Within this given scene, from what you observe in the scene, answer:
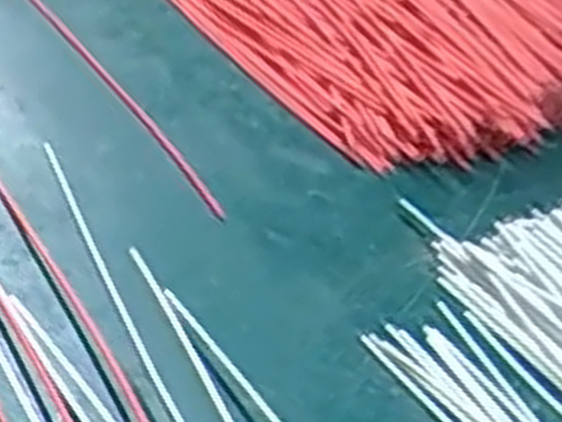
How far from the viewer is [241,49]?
0.36 m

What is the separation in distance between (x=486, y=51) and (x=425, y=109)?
0.03 meters

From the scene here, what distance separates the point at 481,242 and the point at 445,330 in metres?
0.03

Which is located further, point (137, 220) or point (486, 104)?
point (486, 104)

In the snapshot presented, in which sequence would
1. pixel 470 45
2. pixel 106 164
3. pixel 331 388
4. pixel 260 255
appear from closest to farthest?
1. pixel 331 388
2. pixel 260 255
3. pixel 106 164
4. pixel 470 45

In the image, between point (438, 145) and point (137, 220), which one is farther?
point (438, 145)

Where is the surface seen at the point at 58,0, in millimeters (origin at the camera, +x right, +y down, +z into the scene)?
(-78, -74, 376)

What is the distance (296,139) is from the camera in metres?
0.32

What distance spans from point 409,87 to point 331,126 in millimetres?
27

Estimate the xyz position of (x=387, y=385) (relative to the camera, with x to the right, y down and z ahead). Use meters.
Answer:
(0.024, 0.039, 0.251)

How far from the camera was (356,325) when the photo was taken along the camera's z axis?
263 mm

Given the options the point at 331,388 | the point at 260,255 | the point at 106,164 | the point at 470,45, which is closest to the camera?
the point at 331,388

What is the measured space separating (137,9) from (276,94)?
0.07 m

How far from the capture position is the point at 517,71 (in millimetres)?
339

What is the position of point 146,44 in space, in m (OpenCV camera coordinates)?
(-0.045, -0.055, 0.359)

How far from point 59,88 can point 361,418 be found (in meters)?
0.16

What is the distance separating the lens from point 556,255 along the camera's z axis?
279 millimetres

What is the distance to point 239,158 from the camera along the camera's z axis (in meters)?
0.31

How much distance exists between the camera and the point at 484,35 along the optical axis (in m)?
0.35

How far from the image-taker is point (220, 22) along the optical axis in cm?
37.4

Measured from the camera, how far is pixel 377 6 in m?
0.36

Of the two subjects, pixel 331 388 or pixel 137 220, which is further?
pixel 137 220
